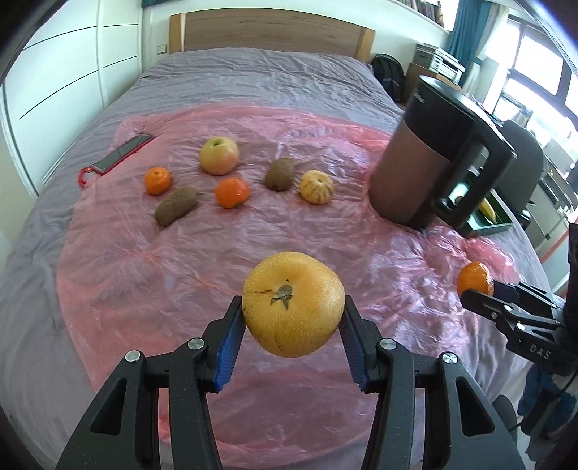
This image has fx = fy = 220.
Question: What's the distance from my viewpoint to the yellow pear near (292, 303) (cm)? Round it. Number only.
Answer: 9

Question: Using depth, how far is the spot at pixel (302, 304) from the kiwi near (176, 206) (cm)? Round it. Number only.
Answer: 25

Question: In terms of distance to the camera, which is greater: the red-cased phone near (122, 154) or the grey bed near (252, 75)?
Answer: grey bed

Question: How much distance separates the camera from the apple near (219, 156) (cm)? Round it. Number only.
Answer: 32

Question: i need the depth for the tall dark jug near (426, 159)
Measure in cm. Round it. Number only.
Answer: 24

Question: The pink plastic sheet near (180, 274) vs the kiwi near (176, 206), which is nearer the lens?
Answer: pink plastic sheet

